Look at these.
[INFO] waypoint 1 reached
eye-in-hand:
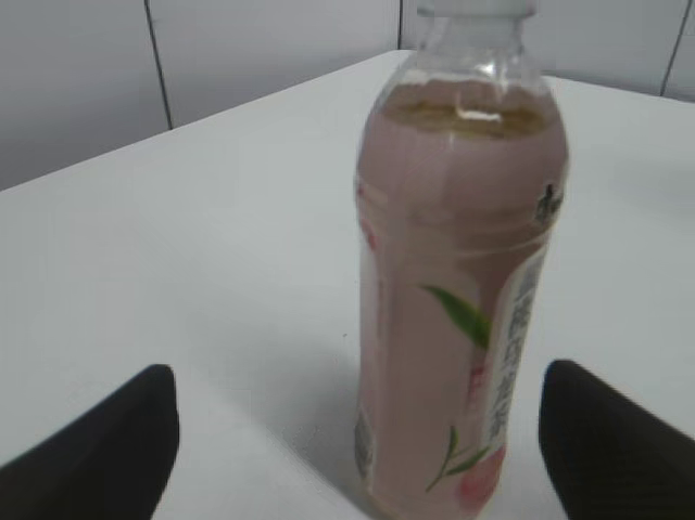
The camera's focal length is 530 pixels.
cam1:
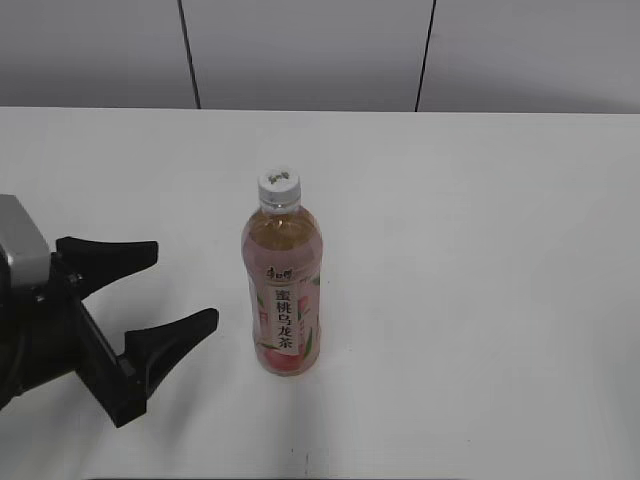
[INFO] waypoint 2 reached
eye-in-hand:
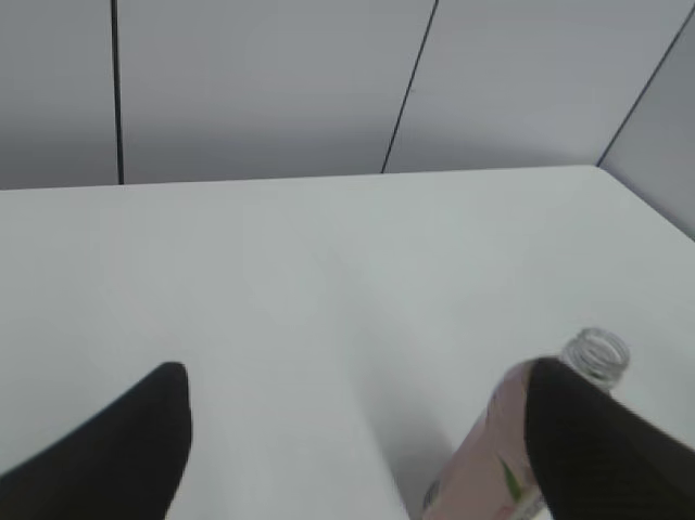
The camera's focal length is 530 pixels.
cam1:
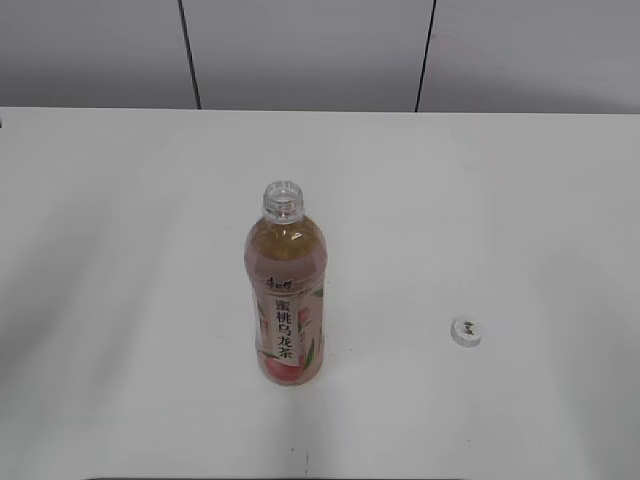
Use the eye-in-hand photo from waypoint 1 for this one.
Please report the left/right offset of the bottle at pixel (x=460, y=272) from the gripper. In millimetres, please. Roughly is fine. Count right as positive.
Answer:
28
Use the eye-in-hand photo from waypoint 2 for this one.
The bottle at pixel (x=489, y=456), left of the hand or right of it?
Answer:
right
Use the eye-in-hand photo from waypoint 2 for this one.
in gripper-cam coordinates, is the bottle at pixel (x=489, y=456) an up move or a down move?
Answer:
down
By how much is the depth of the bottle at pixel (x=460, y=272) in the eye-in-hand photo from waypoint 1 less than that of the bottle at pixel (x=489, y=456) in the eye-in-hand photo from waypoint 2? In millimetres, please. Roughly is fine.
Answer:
153
